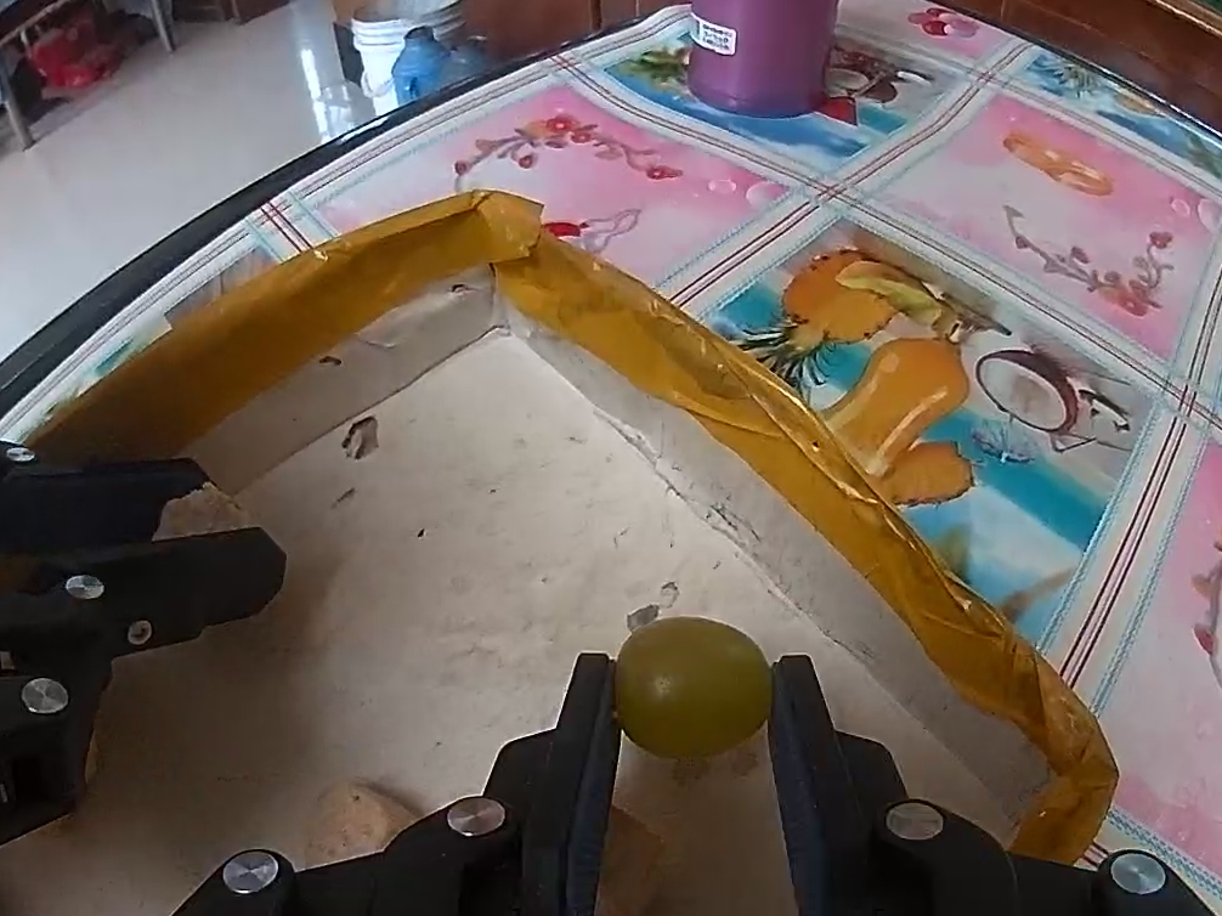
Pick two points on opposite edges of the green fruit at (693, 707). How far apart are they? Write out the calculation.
Physical size ≈ 2.3 cm
Endpoints: (693, 617), (693, 757)
Apparent size = 757 - 617 = 140 px
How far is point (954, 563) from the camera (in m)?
0.168
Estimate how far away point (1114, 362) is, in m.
0.211
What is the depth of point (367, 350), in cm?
17.1
